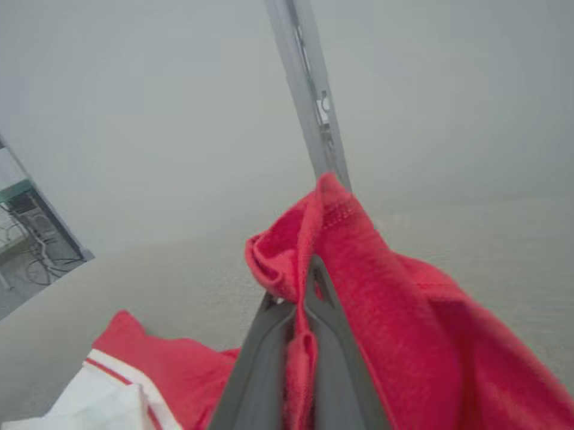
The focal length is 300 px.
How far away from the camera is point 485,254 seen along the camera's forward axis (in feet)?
0.81

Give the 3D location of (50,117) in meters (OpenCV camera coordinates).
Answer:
(-0.703, -0.290, 0.903)

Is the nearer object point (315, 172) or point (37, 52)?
point (315, 172)

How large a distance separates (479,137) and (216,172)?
1.936 feet

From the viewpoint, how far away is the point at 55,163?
1000mm

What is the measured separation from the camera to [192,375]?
20.6 cm

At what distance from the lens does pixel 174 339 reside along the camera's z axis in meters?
0.25

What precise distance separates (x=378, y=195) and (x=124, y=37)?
674mm

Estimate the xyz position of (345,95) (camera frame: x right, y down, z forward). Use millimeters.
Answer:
(114, -233, 593)

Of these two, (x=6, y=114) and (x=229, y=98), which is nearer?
(x=229, y=98)

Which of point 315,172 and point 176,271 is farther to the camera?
point 315,172

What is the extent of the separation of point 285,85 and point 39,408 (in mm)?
611

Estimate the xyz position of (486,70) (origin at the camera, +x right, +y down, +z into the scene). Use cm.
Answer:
(33.0, -24.0, 48.8)

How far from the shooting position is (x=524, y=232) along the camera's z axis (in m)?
0.26

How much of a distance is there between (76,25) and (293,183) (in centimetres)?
63.3

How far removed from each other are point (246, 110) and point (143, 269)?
0.40 metres

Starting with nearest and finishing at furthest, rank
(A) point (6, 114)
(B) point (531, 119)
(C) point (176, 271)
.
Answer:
(C) point (176, 271)
(B) point (531, 119)
(A) point (6, 114)

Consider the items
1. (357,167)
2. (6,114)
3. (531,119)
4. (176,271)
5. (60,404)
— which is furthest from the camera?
(6,114)

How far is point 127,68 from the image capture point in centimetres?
73.1

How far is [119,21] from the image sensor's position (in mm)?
680

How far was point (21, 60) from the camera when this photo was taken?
0.84m

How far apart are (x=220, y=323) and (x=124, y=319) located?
10.6 centimetres

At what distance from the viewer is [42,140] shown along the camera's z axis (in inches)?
38.14
